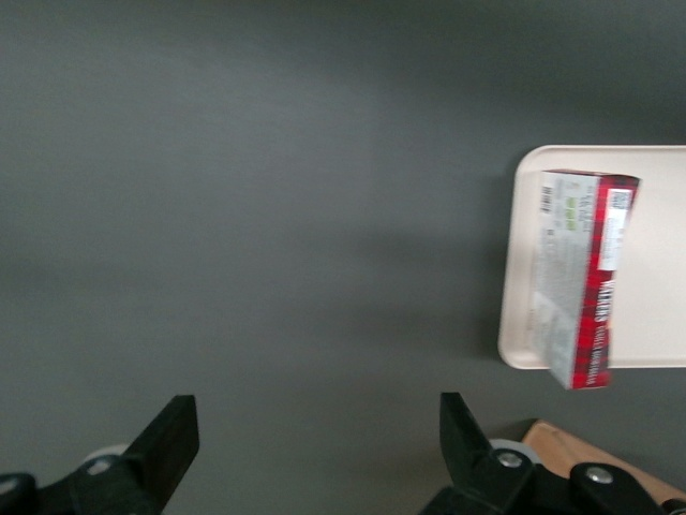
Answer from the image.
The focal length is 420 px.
i need the depth for the spot at pixel (x=416, y=161)
[A] 8.2 inches
[B] 17.9 inches
Answer: [B] 17.9 inches
i need the depth for the spot at pixel (x=486, y=64)
[A] 32.3 inches
[B] 17.0 inches
[C] 61.4 inches
[D] 116.7 inches
Answer: [B] 17.0 inches
i need the depth for the spot at pixel (x=437, y=207)
[A] 18.4 inches
[B] 31.2 inches
Answer: [A] 18.4 inches
i need the depth for the spot at pixel (x=60, y=485)
[A] 4.1 inches
[B] 7.4 inches
[C] 2.3 inches
Answer: [A] 4.1 inches
i need the depth for the spot at pixel (x=195, y=124)
[A] 7.0 inches
[B] 27.2 inches
[C] 17.3 inches
[D] 11.0 inches
Answer: [C] 17.3 inches
i need the depth for the spot at pixel (x=543, y=241)
[A] 18.5 inches
[B] 11.9 inches
[C] 7.7 inches
[D] 4.9 inches
Answer: [A] 18.5 inches
distance camera the spot at pixel (x=342, y=100)
[A] 61.9 inches
[B] 17.2 inches
[C] 117.4 inches
[D] 32.6 inches
Answer: [B] 17.2 inches
Distance from the spot at pixel (x=543, y=241) to the spot at pixel (x=486, y=64)?
[A] 8.0 inches
[B] 1.9 inches
[C] 3.9 inches
Answer: [A] 8.0 inches
